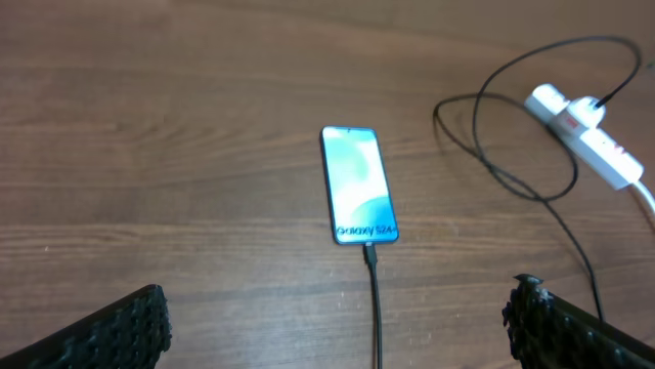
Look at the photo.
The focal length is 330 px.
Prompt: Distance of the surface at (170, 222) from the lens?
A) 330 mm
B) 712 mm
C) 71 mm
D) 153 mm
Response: A)

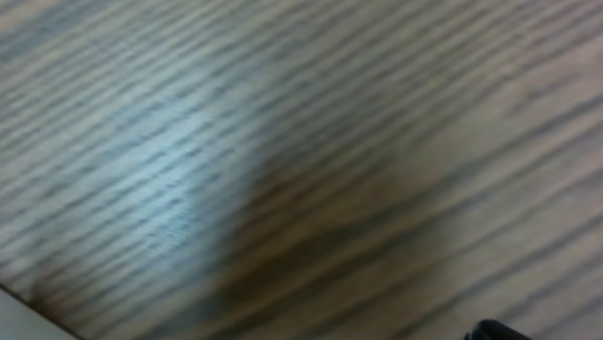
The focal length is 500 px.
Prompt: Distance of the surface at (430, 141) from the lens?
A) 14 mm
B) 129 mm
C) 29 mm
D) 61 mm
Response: B)

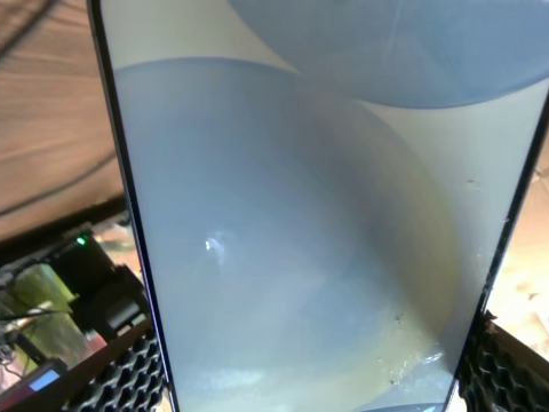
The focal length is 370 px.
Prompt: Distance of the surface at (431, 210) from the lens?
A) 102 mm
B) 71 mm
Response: B)

